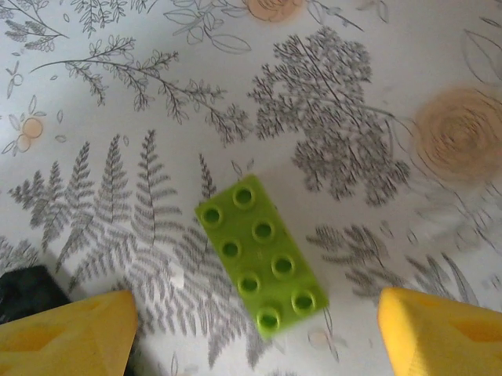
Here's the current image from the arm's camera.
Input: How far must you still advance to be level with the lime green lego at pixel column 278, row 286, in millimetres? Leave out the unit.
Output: 26
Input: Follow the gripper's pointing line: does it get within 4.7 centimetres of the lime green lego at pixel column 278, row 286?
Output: Yes.
